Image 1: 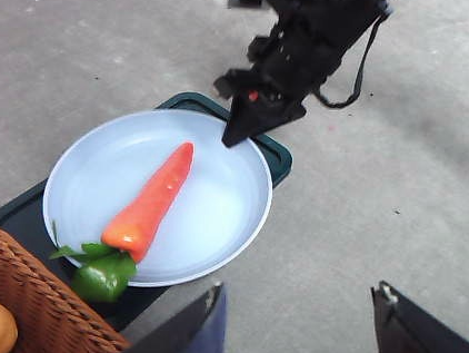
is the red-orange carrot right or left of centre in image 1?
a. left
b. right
a
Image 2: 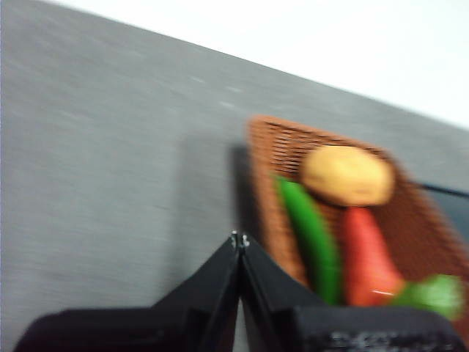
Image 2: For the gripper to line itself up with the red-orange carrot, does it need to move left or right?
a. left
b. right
b
